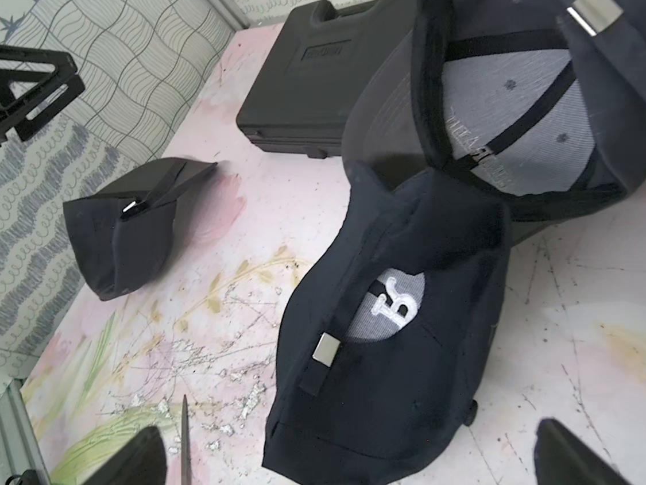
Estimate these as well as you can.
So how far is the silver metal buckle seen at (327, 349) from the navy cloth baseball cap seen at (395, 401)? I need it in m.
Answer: 0.062 metres
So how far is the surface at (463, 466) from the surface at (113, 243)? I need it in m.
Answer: 0.417 metres
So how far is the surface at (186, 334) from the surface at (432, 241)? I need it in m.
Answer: 0.345 metres
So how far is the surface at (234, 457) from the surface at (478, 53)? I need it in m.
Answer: 0.400 metres
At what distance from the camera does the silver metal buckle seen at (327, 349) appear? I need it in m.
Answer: 0.308 metres
